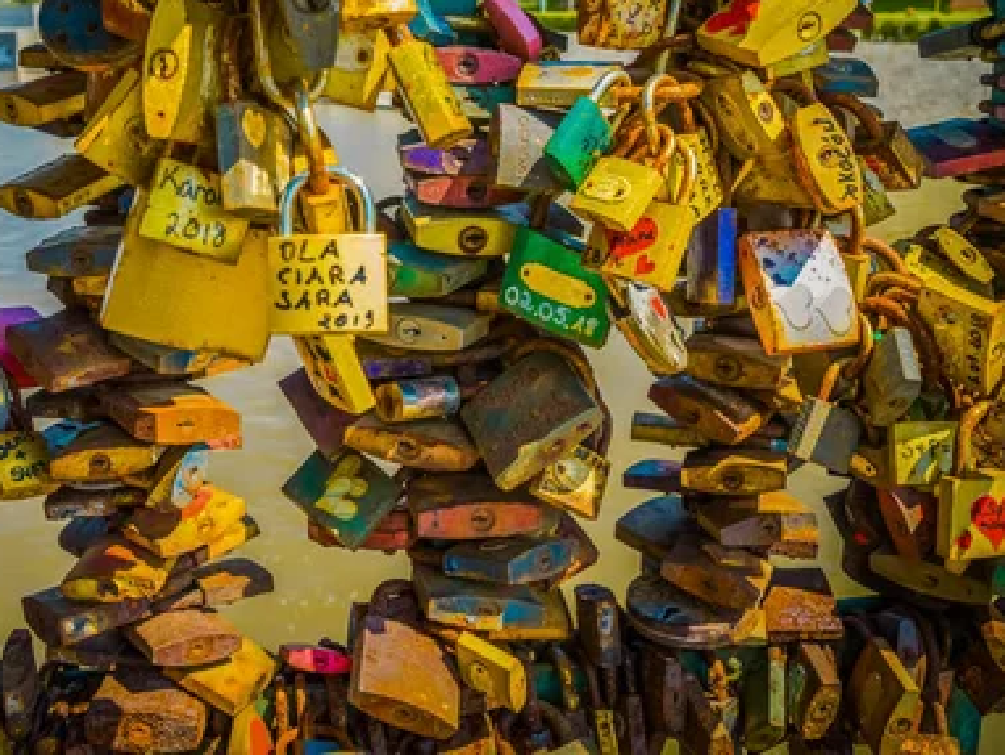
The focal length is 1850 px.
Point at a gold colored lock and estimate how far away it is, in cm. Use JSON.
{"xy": [180, 69], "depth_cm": 52.6}
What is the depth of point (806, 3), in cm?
62.4
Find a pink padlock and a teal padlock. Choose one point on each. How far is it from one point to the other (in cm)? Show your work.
Pink padlock: pixel (459, 190), depth ≈ 64.8 cm
Teal padlock: pixel (556, 290), depth ≈ 63.5 cm
Offset across the image ≈ 4.8 cm
Depth offset = 64.8 - 63.5 = 1.3 cm
Straight-line distance = √(offset across the image² + depth offset²) = √(4.8² + 1.3²) = 5.0 cm
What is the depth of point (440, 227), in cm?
64.6
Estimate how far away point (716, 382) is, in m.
0.70
